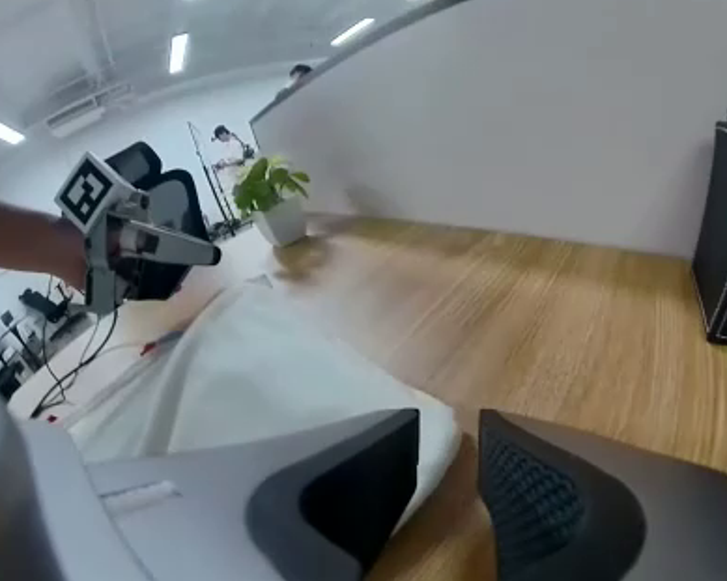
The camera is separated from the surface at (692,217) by 11.6 cm.
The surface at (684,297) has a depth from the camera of 10.6 cm.
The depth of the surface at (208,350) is 25.6 cm.
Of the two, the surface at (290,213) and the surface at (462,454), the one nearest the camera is the surface at (462,454).
